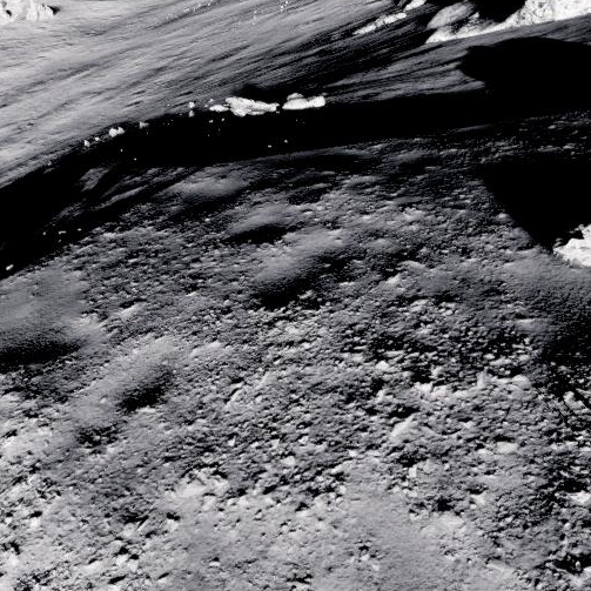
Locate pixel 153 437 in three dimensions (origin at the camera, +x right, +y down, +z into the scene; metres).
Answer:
(-0.93, 0.94, 2.40)

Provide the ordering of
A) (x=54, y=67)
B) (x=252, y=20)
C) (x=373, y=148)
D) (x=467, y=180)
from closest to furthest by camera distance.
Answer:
(x=467, y=180), (x=373, y=148), (x=252, y=20), (x=54, y=67)

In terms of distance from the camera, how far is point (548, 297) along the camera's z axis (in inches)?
104

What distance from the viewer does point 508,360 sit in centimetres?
234

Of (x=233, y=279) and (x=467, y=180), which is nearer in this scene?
(x=233, y=279)

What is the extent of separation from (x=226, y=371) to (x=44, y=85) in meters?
53.4

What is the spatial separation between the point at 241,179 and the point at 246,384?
345 centimetres

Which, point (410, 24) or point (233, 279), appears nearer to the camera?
point (233, 279)

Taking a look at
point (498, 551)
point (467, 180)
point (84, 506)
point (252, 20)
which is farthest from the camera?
point (252, 20)

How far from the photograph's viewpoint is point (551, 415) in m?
2.04

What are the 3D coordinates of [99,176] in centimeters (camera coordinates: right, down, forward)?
(-421, -251, 830)

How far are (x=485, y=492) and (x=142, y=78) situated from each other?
40.0 meters

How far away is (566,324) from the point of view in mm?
2452

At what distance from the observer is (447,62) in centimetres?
1306

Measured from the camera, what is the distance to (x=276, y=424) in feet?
7.56

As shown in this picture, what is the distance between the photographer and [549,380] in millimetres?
2197

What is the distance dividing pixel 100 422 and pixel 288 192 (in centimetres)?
325

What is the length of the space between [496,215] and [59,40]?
76626 mm

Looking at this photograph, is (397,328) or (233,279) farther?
(233,279)

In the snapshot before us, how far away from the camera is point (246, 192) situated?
4.88 meters

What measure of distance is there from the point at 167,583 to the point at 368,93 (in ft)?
41.3

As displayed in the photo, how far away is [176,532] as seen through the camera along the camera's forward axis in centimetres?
194

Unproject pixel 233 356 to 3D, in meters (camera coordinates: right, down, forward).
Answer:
(-0.46, 0.46, 2.78)
